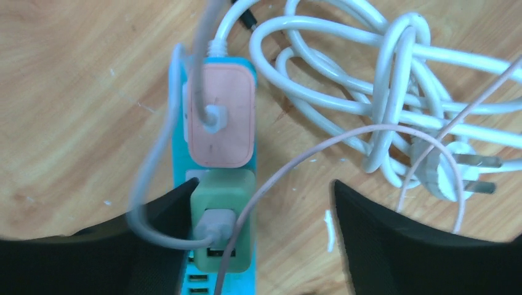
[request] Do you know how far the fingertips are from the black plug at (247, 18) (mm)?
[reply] About 104 millimetres
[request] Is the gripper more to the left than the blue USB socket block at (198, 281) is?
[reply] Nope
